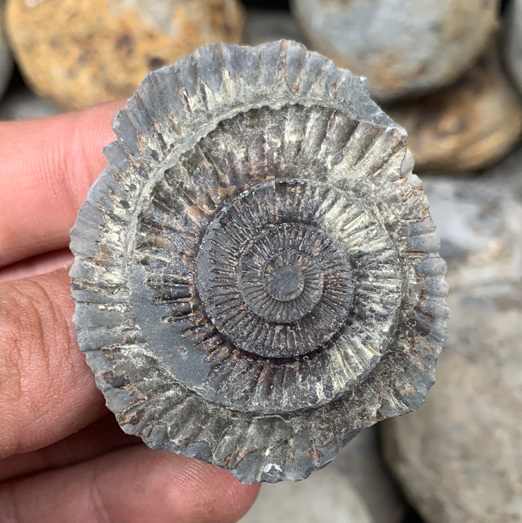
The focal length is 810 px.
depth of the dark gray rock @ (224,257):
11 centimetres
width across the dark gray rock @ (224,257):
5 centimetres
